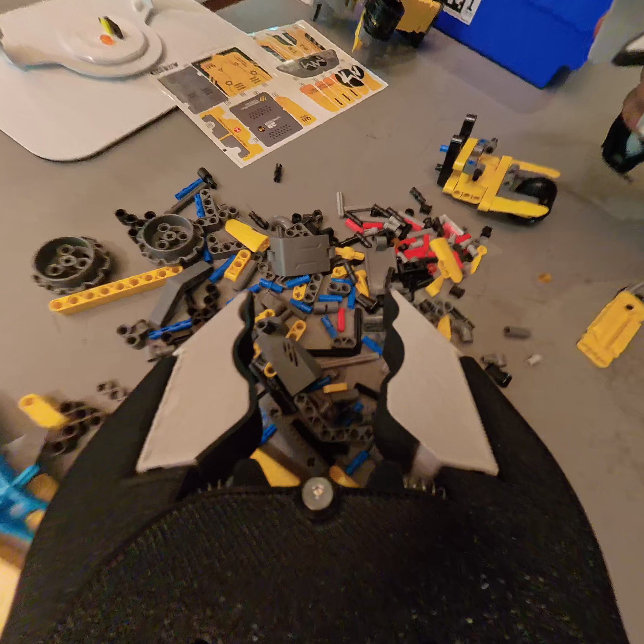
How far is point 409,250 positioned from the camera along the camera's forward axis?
0.207 meters

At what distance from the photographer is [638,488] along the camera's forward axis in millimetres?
173

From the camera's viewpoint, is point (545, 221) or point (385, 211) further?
point (545, 221)

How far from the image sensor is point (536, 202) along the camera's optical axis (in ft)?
0.695

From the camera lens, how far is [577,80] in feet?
1.106

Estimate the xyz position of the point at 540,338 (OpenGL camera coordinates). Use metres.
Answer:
(0.163, -0.013, -0.201)

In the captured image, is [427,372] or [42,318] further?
[42,318]

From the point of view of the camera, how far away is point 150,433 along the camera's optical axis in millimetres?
67

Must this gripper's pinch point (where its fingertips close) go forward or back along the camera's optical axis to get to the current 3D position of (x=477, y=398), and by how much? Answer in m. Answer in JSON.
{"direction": "back", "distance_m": 0.076}

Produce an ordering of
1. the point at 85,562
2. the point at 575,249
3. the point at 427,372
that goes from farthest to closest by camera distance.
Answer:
the point at 575,249, the point at 427,372, the point at 85,562

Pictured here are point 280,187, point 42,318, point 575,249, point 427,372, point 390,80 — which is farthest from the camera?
point 390,80

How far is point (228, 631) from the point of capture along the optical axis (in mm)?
37

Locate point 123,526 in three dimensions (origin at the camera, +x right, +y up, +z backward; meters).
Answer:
(-0.037, -0.038, -0.051)

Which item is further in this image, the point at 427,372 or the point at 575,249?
the point at 575,249

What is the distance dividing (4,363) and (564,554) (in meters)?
0.236

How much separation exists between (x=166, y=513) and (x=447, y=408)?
68 mm

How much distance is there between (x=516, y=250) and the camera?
0.227 meters

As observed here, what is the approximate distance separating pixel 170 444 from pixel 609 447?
0.856ft

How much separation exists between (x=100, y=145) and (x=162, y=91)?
7.5cm

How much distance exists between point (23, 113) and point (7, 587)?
0.292 meters

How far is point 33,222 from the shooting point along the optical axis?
6.89 inches

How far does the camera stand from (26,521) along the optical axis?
0.115 metres

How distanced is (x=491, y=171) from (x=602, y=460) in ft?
0.750

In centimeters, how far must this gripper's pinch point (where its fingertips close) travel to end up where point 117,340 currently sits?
12.2

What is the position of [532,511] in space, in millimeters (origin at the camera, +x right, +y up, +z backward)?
(42, -37, -53)

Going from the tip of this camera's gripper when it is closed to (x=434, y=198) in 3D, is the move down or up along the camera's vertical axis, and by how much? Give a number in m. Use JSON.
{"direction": "up", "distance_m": 0.093}

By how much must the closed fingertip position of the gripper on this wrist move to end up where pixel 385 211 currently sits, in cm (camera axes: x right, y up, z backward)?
(5.1, 7.4, -6.3)
